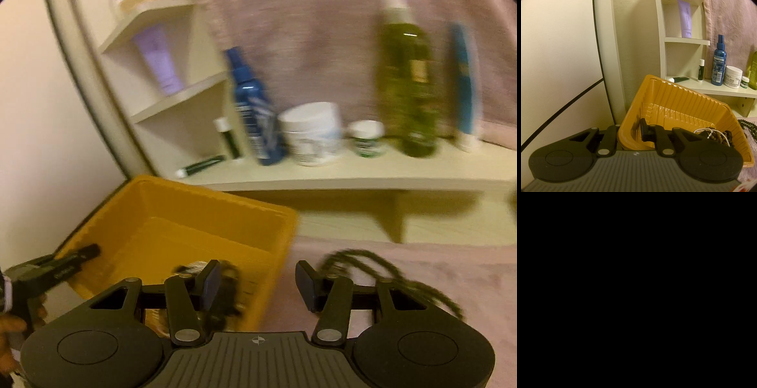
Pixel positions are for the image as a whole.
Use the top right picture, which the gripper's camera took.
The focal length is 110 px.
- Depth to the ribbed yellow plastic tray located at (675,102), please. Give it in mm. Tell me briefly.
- Maybe 254 mm.
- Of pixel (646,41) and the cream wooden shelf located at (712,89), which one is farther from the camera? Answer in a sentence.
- The farther one is pixel (646,41).
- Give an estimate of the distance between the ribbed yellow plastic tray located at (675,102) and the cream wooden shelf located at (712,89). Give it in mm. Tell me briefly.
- About 120 mm, straight-line.
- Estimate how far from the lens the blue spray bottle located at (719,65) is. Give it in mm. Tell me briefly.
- Roughly 238 mm from the viewpoint.
